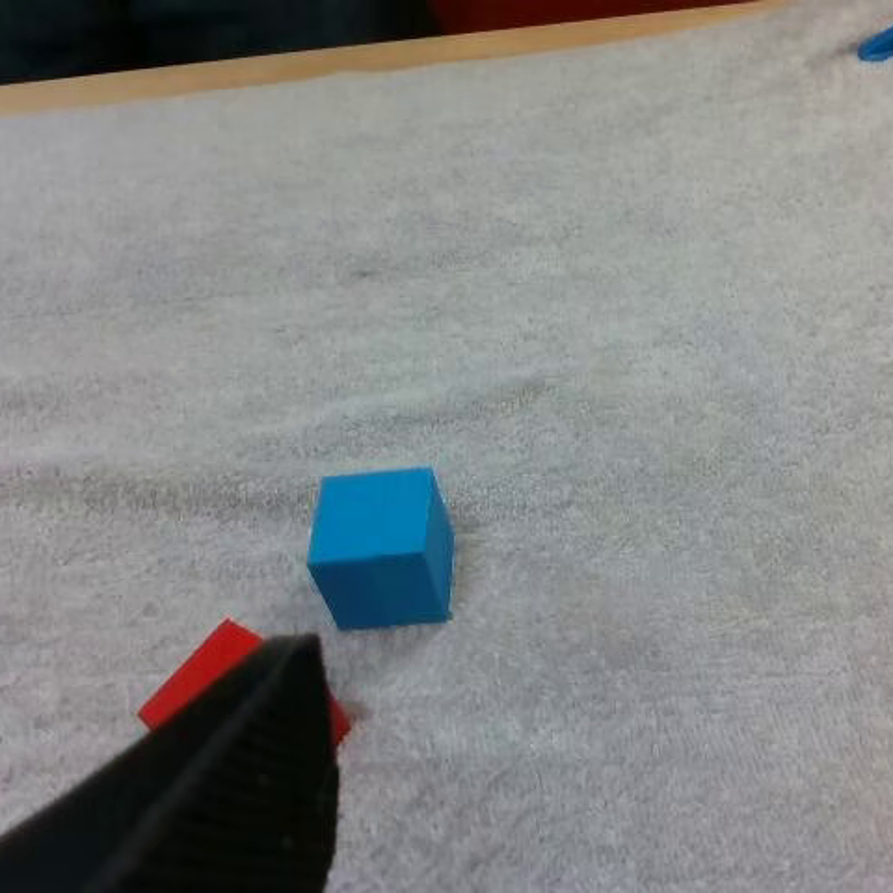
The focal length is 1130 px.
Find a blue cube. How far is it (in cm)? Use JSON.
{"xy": [378, 546], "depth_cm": 37.1}
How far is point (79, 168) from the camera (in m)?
0.63
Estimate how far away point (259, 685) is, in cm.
9.6
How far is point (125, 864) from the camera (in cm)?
7.1
